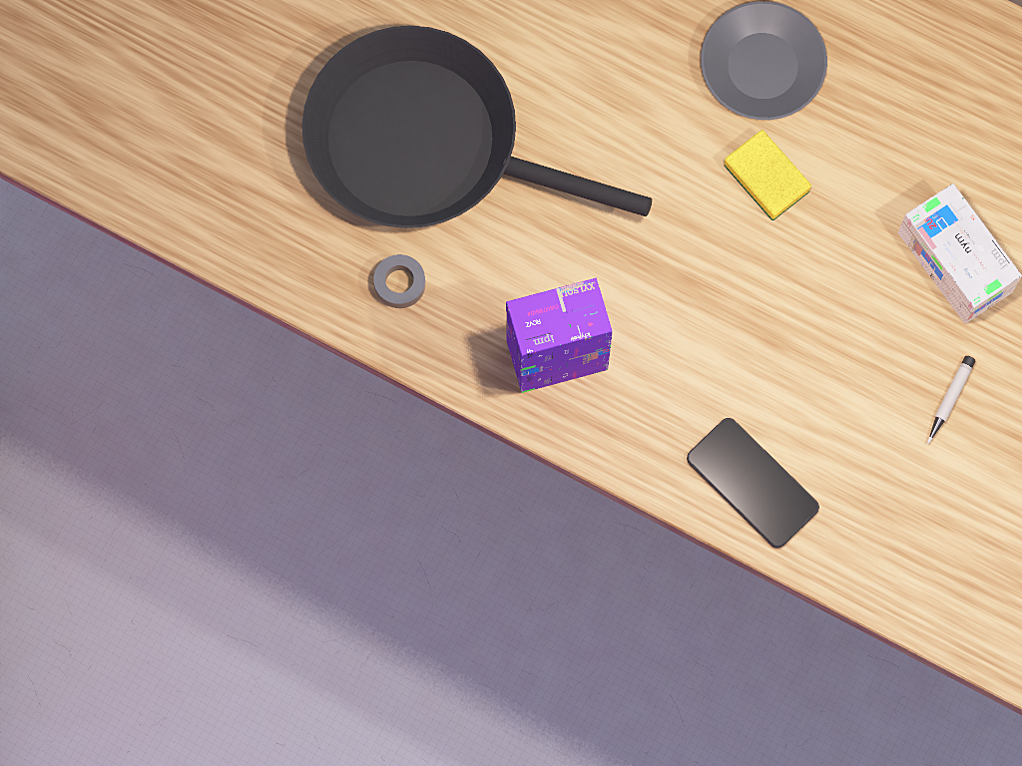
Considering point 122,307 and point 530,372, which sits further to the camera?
point 122,307

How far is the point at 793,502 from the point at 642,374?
22.0cm

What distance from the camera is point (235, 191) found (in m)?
3.319

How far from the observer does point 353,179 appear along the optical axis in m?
3.318

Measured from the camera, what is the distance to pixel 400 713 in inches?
159.59

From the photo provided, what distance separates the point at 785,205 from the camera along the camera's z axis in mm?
3289

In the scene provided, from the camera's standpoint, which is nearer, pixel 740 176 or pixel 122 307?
pixel 740 176

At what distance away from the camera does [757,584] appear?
4097mm

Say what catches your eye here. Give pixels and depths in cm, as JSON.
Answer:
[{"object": "box", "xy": [959, 253], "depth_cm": 322.6}]

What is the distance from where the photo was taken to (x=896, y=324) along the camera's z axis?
327.8 centimetres

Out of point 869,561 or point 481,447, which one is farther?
point 481,447

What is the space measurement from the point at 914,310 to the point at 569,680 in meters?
0.996

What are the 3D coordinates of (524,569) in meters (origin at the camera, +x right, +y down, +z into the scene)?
(0.019, 0.260, 4.104)

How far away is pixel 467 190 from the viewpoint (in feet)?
10.874

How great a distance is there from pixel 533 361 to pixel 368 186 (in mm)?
324

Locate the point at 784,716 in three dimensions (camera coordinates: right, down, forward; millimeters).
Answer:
(378, 460, 4051)

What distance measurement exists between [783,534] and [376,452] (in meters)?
1.057

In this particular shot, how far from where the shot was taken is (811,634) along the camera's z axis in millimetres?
4079
